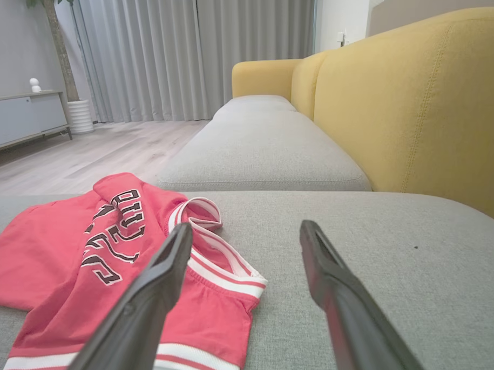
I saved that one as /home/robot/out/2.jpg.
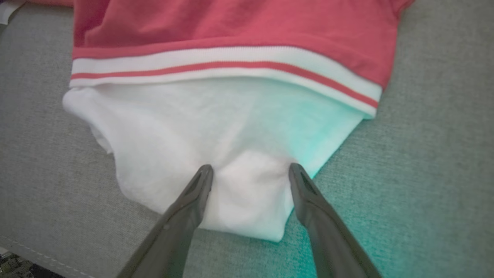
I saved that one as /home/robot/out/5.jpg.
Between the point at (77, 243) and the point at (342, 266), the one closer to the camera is the point at (342, 266).
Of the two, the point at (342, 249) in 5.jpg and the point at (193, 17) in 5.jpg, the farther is the point at (193, 17) in 5.jpg.
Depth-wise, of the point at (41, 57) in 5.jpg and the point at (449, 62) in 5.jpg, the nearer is the point at (449, 62) in 5.jpg.
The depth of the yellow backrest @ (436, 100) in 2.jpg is 2 ft.
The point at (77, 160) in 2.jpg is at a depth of 7 ft.
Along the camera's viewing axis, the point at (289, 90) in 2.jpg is 9 ft out.
